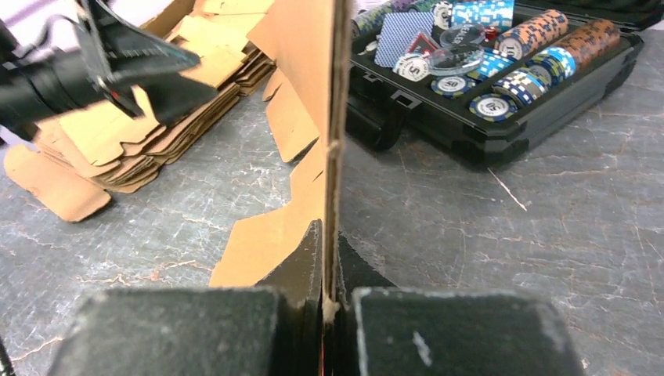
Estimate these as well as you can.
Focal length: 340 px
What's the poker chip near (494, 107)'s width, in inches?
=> Roughly 1.6 inches.
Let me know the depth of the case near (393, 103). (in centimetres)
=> 35.5 centimetres.
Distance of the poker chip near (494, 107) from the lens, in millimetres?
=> That's 311 millimetres.
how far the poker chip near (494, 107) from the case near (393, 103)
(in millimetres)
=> Close to 97 millimetres.
